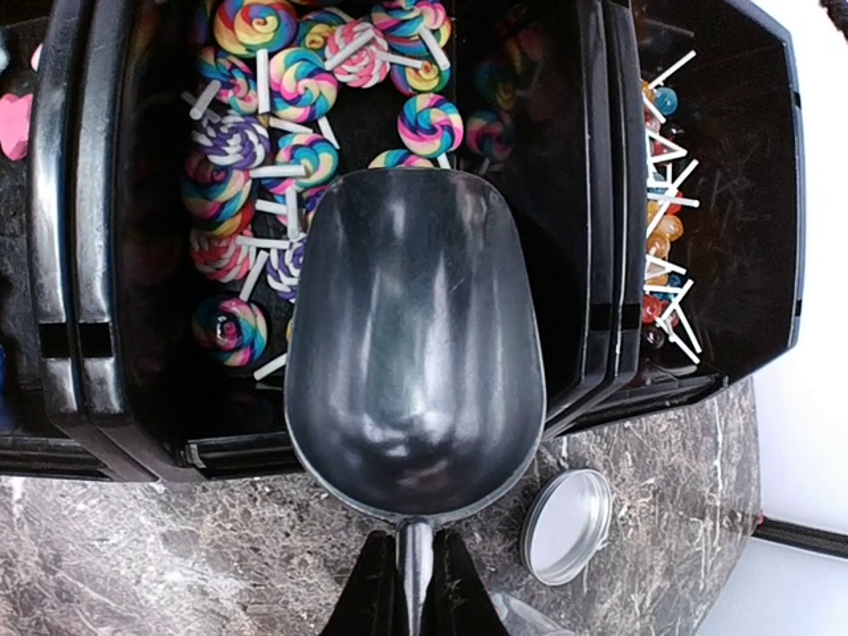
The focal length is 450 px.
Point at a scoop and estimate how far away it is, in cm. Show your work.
Position in the image: (416, 380)
Edge pixels: (285, 402), (545, 402)
Span in the image = 545 − 285 = 260 px
Actual span ≈ 5.9 cm
Depth = focal length × actual span ÷ span in the image = 450 × 5.9 ÷ 260 = 10.2 cm
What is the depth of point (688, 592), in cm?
42.2
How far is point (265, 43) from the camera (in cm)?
11.7
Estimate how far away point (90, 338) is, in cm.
7.3
